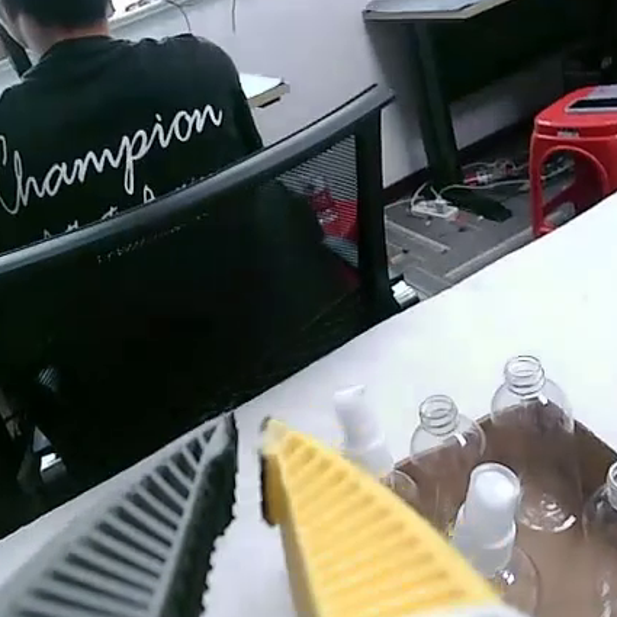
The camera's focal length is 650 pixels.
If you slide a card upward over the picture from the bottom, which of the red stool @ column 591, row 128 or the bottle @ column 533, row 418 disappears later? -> the red stool
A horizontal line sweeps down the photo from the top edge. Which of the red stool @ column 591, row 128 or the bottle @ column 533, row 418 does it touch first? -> the red stool
